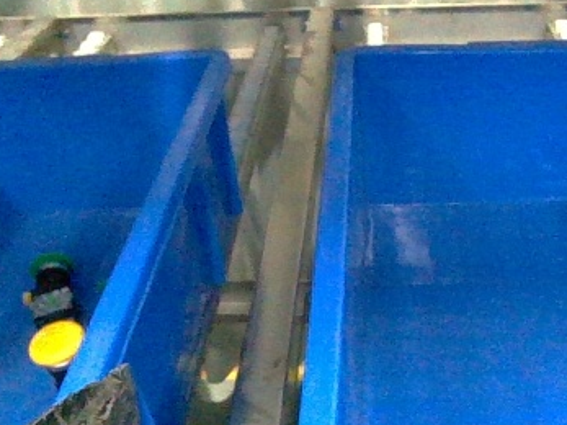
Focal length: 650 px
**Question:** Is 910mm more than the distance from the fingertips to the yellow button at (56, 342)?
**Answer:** yes

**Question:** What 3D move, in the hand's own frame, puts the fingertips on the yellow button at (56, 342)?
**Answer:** left: 220mm, down: 229mm, forward: 302mm

